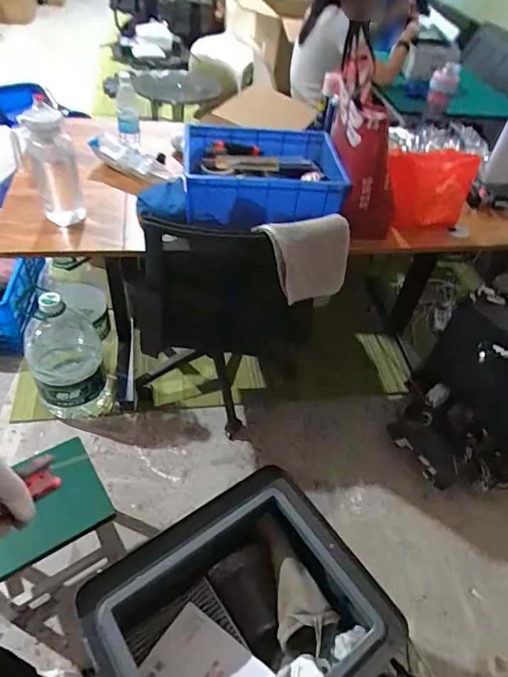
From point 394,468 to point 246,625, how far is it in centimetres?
84.5

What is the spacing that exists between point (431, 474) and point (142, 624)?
100.5 centimetres

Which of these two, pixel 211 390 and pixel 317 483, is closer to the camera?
pixel 317 483

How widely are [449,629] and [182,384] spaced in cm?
108.2

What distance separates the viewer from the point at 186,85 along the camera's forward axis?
2103mm

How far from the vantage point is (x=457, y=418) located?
1.44 metres

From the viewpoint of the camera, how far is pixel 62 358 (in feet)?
4.93

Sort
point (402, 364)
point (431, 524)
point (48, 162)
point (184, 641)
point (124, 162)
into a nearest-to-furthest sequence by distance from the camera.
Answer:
1. point (184, 641)
2. point (48, 162)
3. point (124, 162)
4. point (431, 524)
5. point (402, 364)

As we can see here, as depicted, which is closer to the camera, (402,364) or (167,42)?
(402,364)

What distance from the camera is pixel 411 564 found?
1.32 m

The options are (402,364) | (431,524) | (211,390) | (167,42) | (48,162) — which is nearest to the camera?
(48,162)

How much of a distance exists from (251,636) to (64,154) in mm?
1056

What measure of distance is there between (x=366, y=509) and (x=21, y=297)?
138.6 cm

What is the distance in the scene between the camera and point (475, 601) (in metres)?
1.25

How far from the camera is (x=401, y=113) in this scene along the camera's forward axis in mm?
1561

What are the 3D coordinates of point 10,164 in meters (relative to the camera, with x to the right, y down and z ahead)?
(-1.283, -0.917, 2.393)

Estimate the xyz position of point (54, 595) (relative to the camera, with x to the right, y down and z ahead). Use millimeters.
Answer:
(-513, 662, 1171)

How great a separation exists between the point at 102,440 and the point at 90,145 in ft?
2.96

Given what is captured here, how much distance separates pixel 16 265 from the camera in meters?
1.65

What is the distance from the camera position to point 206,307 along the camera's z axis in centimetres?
125.5

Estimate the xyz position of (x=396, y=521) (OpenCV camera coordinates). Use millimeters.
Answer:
(441, 567, 1410)

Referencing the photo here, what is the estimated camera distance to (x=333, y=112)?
117.1 centimetres
